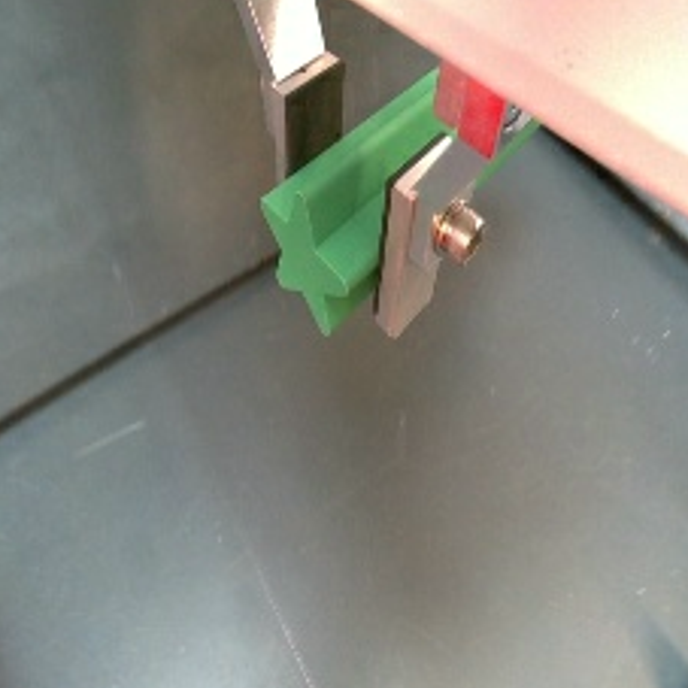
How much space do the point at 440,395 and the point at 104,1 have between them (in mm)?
190

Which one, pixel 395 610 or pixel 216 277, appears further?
pixel 216 277

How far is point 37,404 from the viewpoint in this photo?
0.197 metres

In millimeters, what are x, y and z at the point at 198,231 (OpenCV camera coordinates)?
(-68, -39, 218)

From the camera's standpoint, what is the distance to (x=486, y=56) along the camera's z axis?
0.072 m

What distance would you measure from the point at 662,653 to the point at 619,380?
88 millimetres

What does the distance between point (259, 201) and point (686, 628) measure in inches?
8.57

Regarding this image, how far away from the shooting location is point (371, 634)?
0.169m

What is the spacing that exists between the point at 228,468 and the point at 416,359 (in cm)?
9.3

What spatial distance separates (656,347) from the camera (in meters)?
0.234

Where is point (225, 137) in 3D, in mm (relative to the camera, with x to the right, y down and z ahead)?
(-55, -72, 219)

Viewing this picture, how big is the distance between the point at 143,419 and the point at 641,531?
0.208 meters

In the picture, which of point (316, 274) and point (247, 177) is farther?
point (247, 177)

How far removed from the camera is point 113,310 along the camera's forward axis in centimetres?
20.5

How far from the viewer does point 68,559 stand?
6.84 inches

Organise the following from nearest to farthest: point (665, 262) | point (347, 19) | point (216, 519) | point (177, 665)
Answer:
point (177, 665) < point (216, 519) < point (347, 19) < point (665, 262)

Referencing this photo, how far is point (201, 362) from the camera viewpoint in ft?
0.708

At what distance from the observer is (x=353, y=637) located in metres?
0.168

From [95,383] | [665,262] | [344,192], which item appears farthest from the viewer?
[665,262]

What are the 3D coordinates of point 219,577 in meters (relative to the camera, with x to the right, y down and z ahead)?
(-0.047, 0.066, 0.175)

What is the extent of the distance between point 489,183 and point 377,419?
13.9cm

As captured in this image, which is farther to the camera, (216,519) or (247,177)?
(247,177)

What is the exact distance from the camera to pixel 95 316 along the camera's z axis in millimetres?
202
